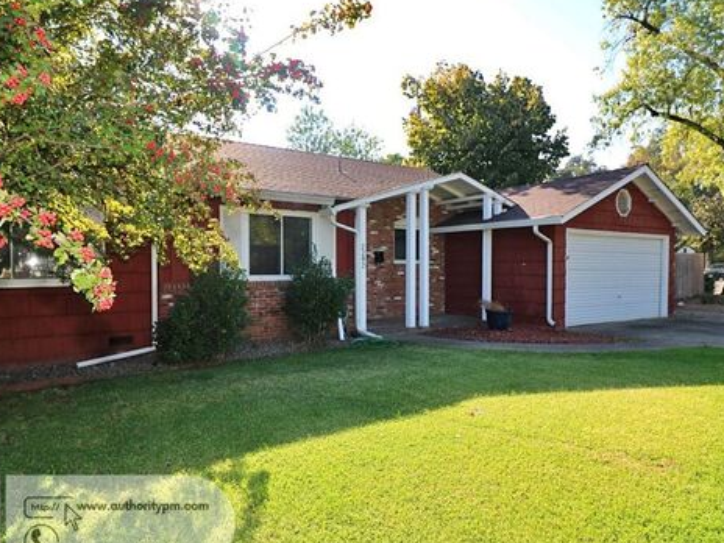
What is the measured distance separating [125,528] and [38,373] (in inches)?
219

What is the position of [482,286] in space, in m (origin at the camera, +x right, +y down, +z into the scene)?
(3.17, 0.40, 13.91)

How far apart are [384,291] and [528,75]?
20.8m

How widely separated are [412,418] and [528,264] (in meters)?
8.80

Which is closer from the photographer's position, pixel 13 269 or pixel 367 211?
pixel 13 269

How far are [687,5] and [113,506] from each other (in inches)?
924

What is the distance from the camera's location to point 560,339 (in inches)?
435

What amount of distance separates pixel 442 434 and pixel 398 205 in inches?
365

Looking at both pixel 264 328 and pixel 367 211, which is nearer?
pixel 264 328

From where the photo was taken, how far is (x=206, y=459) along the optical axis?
4289 millimetres

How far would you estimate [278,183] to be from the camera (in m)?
10.8

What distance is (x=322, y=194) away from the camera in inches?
424

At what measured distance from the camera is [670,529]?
331 centimetres

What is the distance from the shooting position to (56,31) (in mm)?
4541

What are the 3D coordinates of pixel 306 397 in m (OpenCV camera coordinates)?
(-0.69, 1.54, 6.31)

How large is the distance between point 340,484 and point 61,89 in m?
3.71

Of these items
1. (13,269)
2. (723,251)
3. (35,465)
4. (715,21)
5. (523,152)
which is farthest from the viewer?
(723,251)

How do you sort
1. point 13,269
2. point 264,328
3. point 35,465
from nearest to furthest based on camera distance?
1. point 35,465
2. point 13,269
3. point 264,328

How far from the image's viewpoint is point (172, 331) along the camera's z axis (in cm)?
804

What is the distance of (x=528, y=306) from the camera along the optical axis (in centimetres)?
1331

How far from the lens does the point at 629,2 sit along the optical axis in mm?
20181

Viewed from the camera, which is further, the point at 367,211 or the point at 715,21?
the point at 715,21

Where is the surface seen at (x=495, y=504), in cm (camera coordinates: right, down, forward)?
(90, 158, 354)
